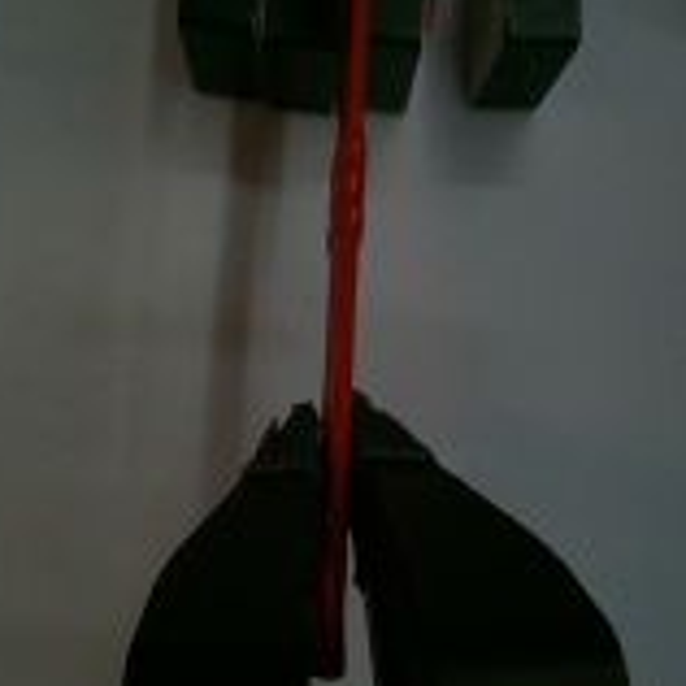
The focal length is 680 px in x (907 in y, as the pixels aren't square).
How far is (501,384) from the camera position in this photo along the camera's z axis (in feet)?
0.68

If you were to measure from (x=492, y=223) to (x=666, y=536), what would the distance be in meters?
0.09

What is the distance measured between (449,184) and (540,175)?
1.08 inches

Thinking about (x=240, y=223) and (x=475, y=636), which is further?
(x=240, y=223)

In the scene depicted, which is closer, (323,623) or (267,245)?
(323,623)

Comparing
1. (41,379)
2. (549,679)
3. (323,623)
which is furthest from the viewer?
(41,379)

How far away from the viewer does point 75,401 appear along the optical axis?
199 millimetres

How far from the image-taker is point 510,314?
208 millimetres

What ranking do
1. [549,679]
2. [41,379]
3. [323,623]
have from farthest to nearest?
[41,379] > [323,623] > [549,679]

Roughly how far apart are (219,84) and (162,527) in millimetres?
100

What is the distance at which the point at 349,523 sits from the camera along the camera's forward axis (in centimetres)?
11.6

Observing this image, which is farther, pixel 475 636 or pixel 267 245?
pixel 267 245

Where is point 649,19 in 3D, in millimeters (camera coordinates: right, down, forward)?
(92, -73, 217)

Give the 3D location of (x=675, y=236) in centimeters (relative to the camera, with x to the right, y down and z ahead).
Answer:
(9.9, -2.3, 21.3)

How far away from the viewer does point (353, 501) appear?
115 mm

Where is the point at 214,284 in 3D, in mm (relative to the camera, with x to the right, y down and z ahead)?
(-39, -13, 203)

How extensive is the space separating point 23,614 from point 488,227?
16.5 cm

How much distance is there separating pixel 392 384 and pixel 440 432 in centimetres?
1.8

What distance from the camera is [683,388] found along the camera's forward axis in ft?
0.69

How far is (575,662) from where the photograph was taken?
0.07 m

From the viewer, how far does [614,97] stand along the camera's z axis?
21.5 cm

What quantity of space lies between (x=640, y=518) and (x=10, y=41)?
0.22 m

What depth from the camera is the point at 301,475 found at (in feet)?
0.35
